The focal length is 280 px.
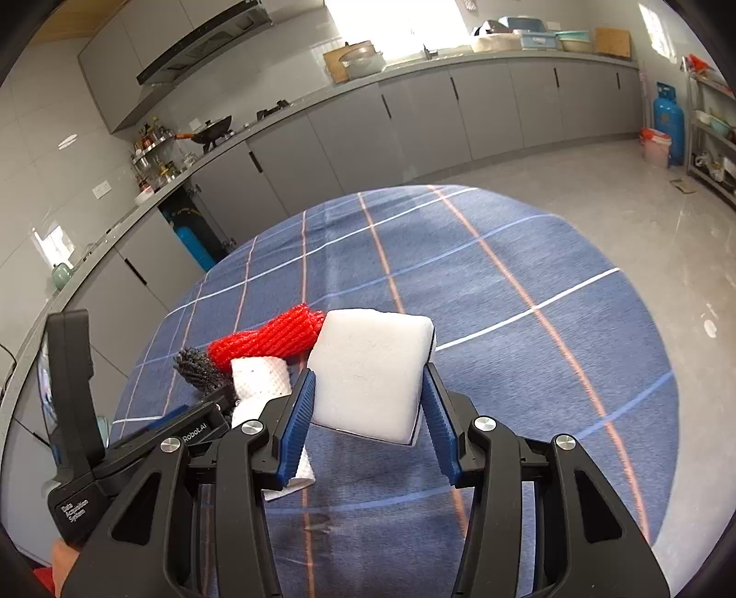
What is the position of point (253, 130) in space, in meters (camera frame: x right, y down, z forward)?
(-0.617, -0.966, 1.305)

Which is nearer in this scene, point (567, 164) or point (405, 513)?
point (405, 513)

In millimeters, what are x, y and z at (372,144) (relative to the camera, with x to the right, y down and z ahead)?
(52, -909, 1463)

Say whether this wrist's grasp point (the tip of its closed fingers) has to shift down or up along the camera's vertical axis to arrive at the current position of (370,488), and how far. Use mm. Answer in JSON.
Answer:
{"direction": "down", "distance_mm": 70}

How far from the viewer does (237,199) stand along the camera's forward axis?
157.0 centimetres

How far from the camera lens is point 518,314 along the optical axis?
178 mm

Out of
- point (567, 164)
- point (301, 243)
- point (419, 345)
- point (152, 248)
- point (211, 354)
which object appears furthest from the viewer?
point (567, 164)

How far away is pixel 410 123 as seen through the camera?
4.562ft

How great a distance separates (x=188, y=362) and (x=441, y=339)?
21.3 centimetres

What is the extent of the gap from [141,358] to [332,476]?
36.1 cm

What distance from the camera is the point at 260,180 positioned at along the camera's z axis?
1519 mm

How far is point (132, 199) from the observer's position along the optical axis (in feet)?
4.68

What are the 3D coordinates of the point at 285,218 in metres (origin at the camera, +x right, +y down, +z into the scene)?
(-0.494, -0.537, 1.716)

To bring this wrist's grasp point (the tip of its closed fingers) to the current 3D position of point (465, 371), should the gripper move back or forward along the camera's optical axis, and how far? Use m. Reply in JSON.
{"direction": "forward", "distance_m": 0.039}

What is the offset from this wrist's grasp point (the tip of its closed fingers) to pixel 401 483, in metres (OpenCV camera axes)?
(0.020, 0.064, 0.005)

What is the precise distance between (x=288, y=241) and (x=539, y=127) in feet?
6.53

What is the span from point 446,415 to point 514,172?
5.994 ft

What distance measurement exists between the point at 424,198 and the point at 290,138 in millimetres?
1411

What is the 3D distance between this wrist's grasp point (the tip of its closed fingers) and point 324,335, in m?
0.03

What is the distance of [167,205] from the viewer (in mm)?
1429

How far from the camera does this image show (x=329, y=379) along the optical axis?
121mm

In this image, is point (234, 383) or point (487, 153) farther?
point (487, 153)

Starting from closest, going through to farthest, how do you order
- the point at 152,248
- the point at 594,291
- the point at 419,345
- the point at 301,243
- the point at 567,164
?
the point at 419,345
the point at 594,291
the point at 301,243
the point at 152,248
the point at 567,164

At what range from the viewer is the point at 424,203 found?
1.044 ft

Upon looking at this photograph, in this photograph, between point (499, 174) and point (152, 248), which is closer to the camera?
point (152, 248)

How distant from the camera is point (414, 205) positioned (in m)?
0.32

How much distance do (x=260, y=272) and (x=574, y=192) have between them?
1.58 m
